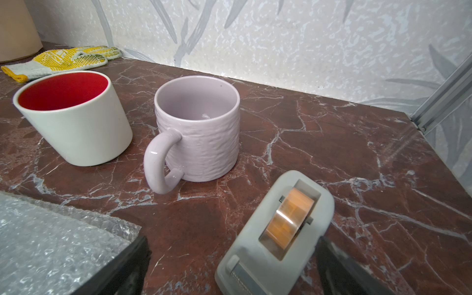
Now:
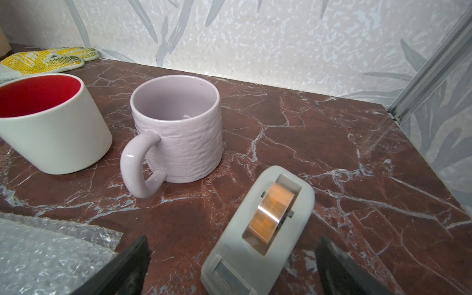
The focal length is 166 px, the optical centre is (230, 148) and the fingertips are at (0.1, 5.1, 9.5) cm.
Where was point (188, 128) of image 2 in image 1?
[209, 128]
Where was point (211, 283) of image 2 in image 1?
[226, 283]
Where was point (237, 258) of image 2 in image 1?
[254, 261]
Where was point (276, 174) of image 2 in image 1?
[294, 179]
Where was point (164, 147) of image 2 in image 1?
[184, 145]
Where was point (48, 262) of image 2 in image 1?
[74, 248]
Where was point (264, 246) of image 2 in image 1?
[281, 251]
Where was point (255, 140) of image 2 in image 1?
[271, 144]
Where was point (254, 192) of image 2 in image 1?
[272, 196]
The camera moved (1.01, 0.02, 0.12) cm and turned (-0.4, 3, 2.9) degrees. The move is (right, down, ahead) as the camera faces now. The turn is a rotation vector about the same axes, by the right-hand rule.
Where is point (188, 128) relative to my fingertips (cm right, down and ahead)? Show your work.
In image 1: (209, 128)
Lens distortion: small
Without the rotation = (209, 128) rotated by (0.4, -3, -2.9) degrees = (199, 128)
Disparity in x = 199 − 188 = 11 px
Pixels from centre = 199 − 230 = -31 px
Depth = (focal length × move right − pixels from centre × move ahead) / disparity = (166 × 1.01 − (-31) × 0.12) / 11 = (167.66 − (-3.72)) / 11 = 171.38 / 11 = 15.6 cm
Right of the camera = (x − centre x) × depth / focal length = (188 − 230) × 15.6 / 166 = -3.9 cm
Down from the camera = (y − centre y) × depth / focal length = (128 − 148) × 15.6 / 166 = -1.9 cm
From the fingertips = (right, down, depth) − fingertips = (-3.9, -1.9, 15.6) − (0.1, 5.1, 9.5) = (-4.0, -7.0, 6.1) cm
Between the fingers? no
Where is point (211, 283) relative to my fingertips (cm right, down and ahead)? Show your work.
In image 1: (226, 283)
Lens distortion: small
Without the rotation = (226, 283) rotated by (0.4, -3, -2.9) degrees = (224, 282)
Disparity in x = 224 − 211 = 13 px
Pixels from centre = 224 − 230 = -6 px
Depth = (focal length × move right − pixels from centre × move ahead) / disparity = (166 × 1.01 − (-6) × 0.12) / 13 = (167.66 − (-0.72)) / 13 = 168.38 / 13 = 13.0 cm
Right of the camera ≈ -1.5 cm
Down from the camera ≈ 9.9 cm
From the fingertips = (right, down, depth) − fingertips = (-1.5, 9.9, 13.0) − (0.1, 5.1, 9.5) = (-1.6, 4.8, 3.5) cm
Between the fingers? no
